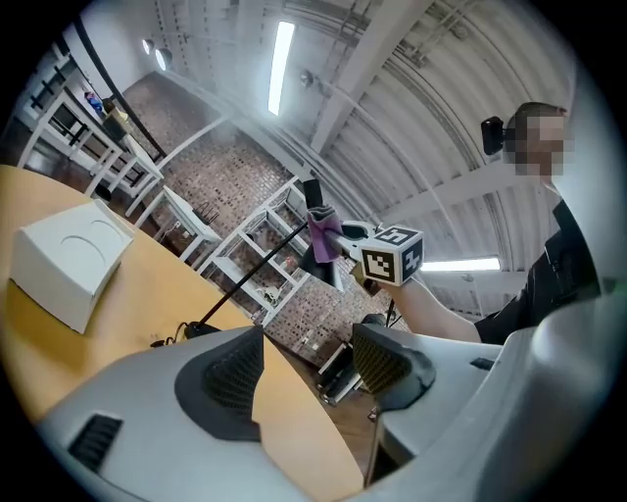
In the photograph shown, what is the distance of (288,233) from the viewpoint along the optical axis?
1.99 meters

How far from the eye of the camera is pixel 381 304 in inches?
105.36

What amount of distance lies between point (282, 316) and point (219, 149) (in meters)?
3.03

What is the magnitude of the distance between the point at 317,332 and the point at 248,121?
4.12 metres

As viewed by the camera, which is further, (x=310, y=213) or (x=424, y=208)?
(x=424, y=208)

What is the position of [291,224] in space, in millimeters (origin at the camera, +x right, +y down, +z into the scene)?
(-320, -387, 2301)

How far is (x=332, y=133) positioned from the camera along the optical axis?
1.69 metres

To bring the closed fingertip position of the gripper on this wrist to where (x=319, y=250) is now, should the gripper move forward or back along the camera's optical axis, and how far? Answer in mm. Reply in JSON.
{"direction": "forward", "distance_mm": 211}

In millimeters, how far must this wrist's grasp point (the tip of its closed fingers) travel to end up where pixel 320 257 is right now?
214

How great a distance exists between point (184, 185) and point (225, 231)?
113.5cm

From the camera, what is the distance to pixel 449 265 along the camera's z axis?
59.39 inches

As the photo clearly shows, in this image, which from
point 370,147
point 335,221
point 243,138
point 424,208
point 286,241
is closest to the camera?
point 335,221

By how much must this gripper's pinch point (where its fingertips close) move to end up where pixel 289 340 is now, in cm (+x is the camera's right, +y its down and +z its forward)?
(-36.0, 141.2, 200.2)

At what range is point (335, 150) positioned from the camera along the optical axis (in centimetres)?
216.4

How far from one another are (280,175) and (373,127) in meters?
1.60

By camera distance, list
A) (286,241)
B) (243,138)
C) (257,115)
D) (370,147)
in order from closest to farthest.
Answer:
(286,241) → (370,147) → (257,115) → (243,138)

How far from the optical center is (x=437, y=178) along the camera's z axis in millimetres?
1410

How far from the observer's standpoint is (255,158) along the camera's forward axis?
225.3 cm

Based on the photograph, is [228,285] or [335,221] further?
[228,285]

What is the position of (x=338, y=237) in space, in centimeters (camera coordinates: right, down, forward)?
(5.3, -2.1, 28.9)

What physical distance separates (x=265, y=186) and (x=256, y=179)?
19.5 centimetres

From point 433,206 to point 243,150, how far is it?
3.02m

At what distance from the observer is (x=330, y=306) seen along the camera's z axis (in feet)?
7.75

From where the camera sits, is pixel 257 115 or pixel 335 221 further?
pixel 257 115

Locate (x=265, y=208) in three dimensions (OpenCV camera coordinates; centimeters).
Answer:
(-51.9, -45.7, 160.8)

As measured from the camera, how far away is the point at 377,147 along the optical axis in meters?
1.67

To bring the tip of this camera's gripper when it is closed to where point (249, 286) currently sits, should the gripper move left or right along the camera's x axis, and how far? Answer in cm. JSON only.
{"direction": "left", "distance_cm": 72.2}
